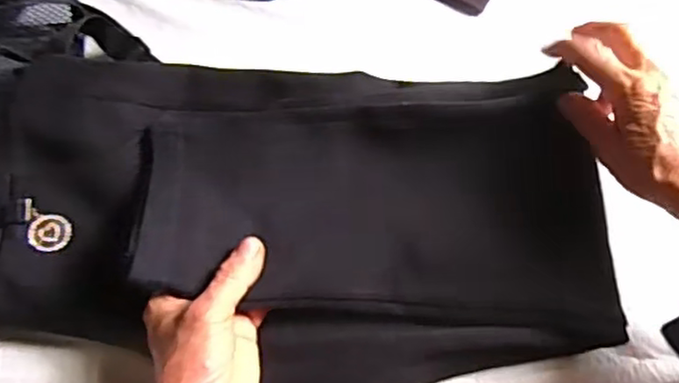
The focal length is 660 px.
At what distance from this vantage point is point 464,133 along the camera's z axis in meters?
0.423

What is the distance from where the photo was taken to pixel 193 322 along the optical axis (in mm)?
397

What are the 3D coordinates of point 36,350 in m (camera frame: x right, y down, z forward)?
(-0.195, 0.102, 0.468)

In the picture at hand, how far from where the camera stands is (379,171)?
435mm

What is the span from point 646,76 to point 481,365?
206 millimetres

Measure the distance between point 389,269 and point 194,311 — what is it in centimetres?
12.1

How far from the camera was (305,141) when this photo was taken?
1.466ft

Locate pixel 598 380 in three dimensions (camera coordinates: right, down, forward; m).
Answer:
(0.169, 0.122, 0.419)

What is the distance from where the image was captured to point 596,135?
39.8 centimetres

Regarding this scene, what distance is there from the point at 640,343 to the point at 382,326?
0.168 m

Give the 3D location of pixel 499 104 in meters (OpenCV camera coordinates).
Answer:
(0.107, -0.058, 0.422)

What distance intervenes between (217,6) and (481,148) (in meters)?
0.272

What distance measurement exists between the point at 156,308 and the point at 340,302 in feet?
0.368

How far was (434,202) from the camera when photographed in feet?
1.400

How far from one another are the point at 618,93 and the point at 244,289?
25.8 centimetres

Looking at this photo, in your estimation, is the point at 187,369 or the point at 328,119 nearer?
the point at 187,369

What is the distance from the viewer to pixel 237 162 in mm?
449

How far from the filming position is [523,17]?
505 mm

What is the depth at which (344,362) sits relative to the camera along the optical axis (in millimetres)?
414
